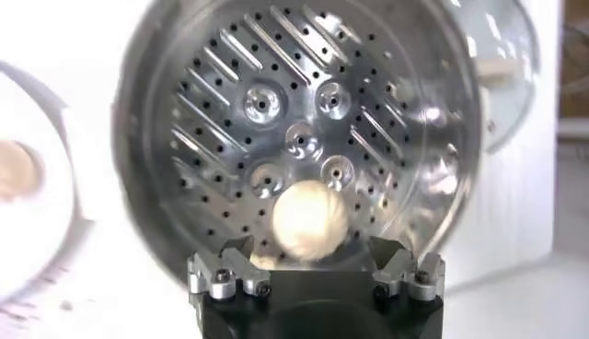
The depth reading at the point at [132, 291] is 44.2 centimeters.
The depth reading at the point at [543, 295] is 46.1 centimeters.
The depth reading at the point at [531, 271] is 51.7 centimeters.
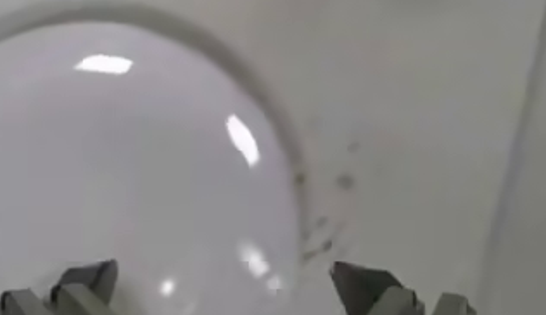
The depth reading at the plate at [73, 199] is 41.9 centimeters.
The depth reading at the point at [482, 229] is 53.2 centimeters.
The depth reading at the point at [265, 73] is 46.3 centimeters.
